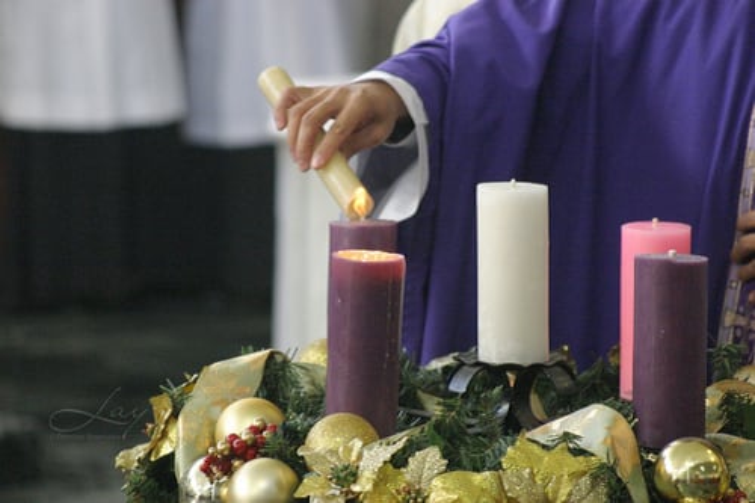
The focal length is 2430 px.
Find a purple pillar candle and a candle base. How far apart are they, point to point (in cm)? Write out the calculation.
Purple pillar candle: pixel (669, 346), depth: about 238.5 cm
Candle base: pixel (514, 385), depth: about 254.5 cm
Offset across the image: about 15.1 cm
Depth offset = 254.5 - 238.5 = 16.0 cm
Straight-line distance = sqrt(offset across the image^2 + depth offset^2) = sqrt(15.1^2 + 16.0^2) = 22.0 cm
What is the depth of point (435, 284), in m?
3.28
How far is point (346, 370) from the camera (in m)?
2.42
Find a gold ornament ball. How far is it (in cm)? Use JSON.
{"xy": [261, 482], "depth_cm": 237.9}
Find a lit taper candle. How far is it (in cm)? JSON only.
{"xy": [337, 162], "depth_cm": 278.4}
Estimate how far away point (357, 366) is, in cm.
241.6
